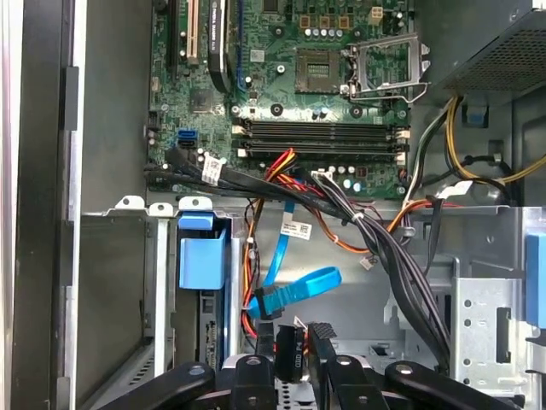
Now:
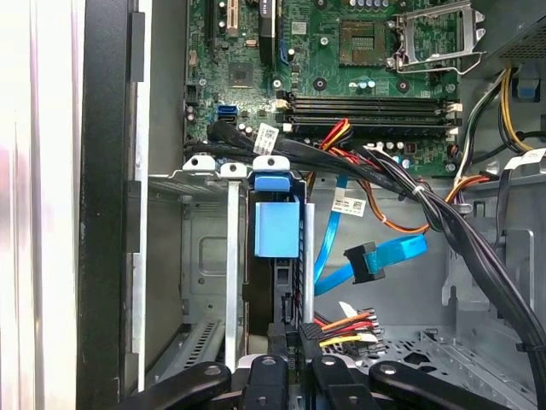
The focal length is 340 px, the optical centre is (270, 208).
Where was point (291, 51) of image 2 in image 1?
[248, 79]
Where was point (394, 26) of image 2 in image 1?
[348, 54]
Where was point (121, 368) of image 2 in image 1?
[52, 391]
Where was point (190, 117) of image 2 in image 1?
[151, 141]
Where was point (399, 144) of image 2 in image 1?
[350, 169]
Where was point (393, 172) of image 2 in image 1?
[336, 200]
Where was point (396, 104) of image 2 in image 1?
[349, 130]
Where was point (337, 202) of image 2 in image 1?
[285, 226]
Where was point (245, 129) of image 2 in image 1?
[203, 153]
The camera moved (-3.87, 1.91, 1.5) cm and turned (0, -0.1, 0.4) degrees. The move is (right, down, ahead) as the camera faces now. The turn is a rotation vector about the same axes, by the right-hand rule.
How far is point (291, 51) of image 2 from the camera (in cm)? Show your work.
Match in image 1: (248, 79)
Lens distortion: small
Corrected for the turn = (248, 79) rotated by (0, 0.1, -0.4) degrees = (248, 79)
Parallax in x = 248 - 291 = -43 px
Pixels from centre = 248 - 270 = -22 px
Depth = (focal length * move right - pixels from centre * move ahead) / parallax = (340 * (-3.87) - (-22) * 1.5) / (-43) = (-1315.8 - (-33)) / (-43) = -1282.8 / (-43) = 29.8 cm
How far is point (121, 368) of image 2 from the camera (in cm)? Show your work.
Match in image 1: (52, 391)
Lens distortion: small
Corrected for the turn = (52, 391) rotated by (0, 0.1, -0.4) degrees = (54, 392)
Parallax in x = 54 - 121 = -67 px
Pixels from centre = 54 - 270 = -216 px
Depth = (focal length * move right - pixels from centre * move ahead) / parallax = (340 * (-3.87) - (-216) * 1.5) / (-67) = (-1315.8 - (-324)) / (-67) = -991.8 / (-67) = 14.8 cm
